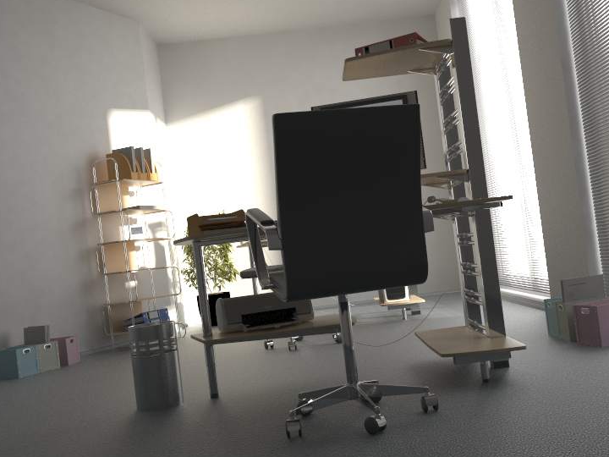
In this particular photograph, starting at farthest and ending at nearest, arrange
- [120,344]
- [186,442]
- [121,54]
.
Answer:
[121,54]
[120,344]
[186,442]

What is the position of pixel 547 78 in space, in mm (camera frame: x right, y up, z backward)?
(1525, 942, -4646)

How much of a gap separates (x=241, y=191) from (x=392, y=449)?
596cm

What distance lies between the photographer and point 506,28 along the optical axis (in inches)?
224

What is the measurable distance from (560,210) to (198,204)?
429 centimetres

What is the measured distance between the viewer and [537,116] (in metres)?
4.94

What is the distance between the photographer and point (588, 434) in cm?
209

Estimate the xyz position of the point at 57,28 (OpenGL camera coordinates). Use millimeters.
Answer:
(-2046, 1662, -6303)

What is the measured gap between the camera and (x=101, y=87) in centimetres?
669

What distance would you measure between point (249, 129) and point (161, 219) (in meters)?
1.47

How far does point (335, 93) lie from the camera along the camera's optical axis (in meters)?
8.01

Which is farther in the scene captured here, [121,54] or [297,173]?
[121,54]

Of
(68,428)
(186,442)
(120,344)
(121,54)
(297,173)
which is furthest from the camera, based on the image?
(121,54)

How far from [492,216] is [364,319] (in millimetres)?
1809

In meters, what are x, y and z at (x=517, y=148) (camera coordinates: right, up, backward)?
(1.75, 0.66, -6.12)

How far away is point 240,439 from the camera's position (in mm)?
2569

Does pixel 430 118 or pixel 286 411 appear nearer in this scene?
pixel 286 411

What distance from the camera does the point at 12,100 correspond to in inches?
228

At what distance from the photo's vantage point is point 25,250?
18.8ft

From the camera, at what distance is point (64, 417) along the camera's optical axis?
11.2 feet

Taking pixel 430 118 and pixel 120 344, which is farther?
pixel 430 118

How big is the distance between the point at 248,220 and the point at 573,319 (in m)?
1.90

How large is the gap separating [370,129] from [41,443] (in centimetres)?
175
